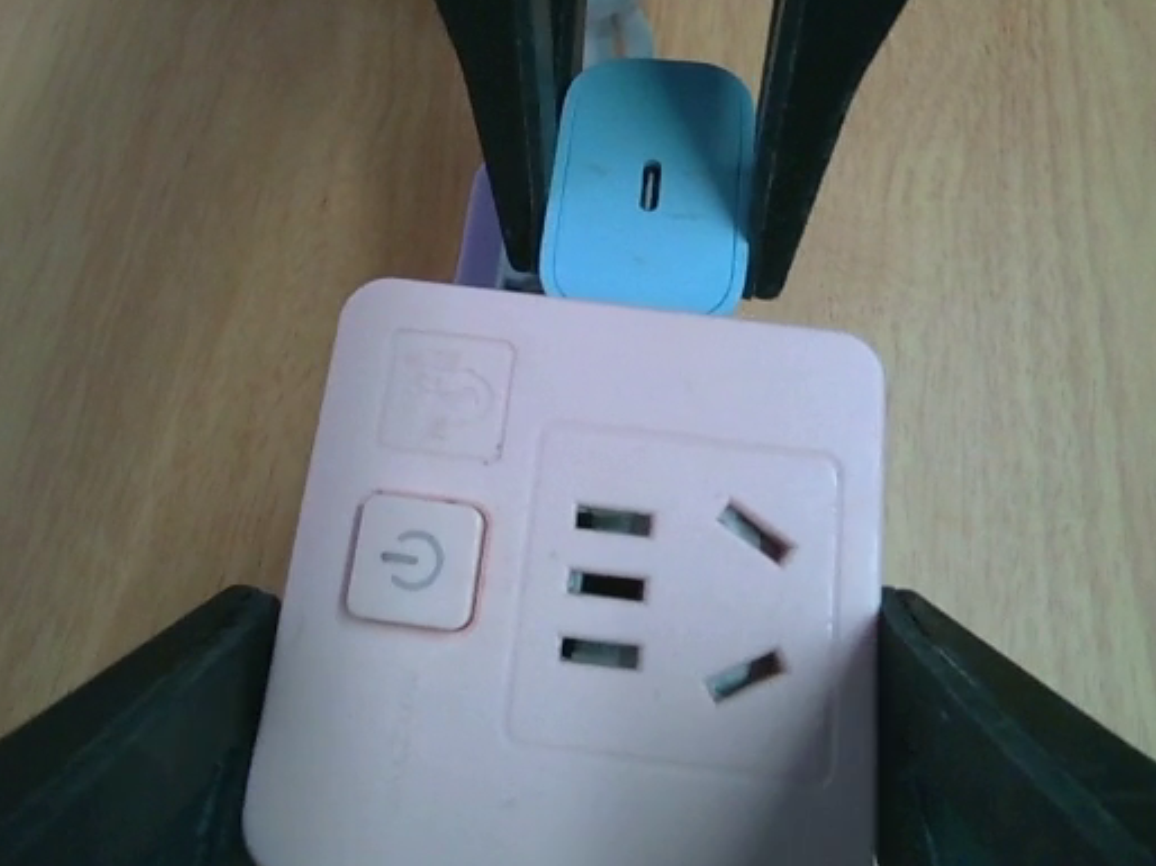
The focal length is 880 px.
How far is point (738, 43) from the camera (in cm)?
21.9
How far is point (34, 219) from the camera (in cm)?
19.7
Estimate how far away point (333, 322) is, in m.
0.191
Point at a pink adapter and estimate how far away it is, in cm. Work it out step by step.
Pixel: (579, 635)
Opposite edges: (291, 575), (878, 592)
Size in the image = √((878 - 291)² + (592 - 575)²) = 587 px
Physical size ≈ 5.8 cm
Depth = focal length · physical size / size in the image = 880 · 5.8 / 587 = 8.7 cm
